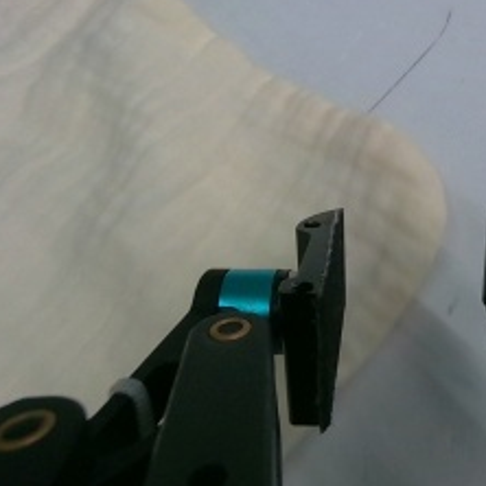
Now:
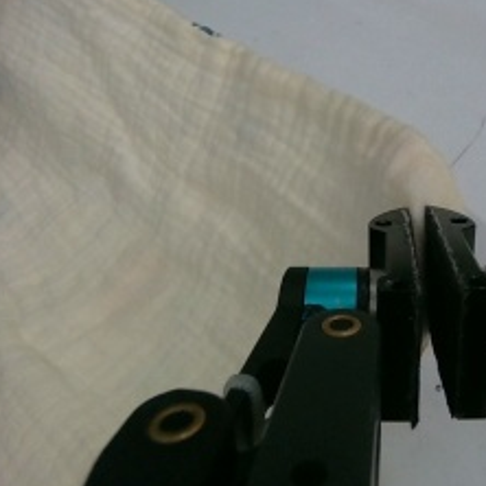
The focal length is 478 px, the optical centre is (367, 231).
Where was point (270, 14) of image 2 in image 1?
out of view
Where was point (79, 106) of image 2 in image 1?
out of view
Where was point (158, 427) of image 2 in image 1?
on the gripper
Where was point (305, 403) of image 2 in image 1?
on the gripper
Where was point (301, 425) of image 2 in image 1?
on the gripper
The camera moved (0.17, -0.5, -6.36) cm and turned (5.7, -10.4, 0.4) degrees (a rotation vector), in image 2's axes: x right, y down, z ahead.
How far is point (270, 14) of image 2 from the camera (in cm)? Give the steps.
Match in image 1: out of view, so can't triangulate
Depth ≈ 29.6 cm
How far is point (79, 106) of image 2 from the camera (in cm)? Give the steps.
Match in image 1: out of view, so can't triangulate
Depth ≈ 24.2 cm
